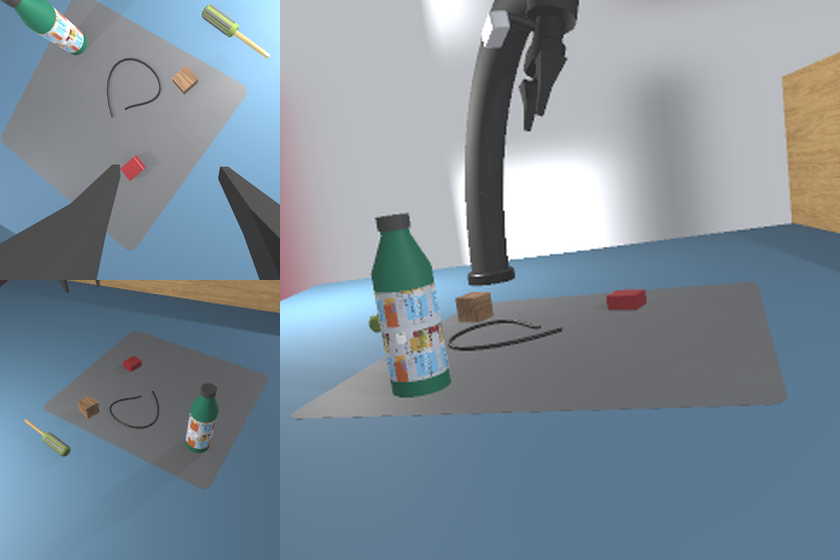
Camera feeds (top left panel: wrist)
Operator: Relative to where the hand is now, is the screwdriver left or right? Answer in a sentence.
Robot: I'd say right.
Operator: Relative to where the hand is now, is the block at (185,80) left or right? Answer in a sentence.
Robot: I'd say right.
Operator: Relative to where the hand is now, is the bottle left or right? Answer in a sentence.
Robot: I'd say left.
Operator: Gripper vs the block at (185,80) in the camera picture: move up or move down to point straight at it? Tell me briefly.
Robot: Up in the wrist-cam view.
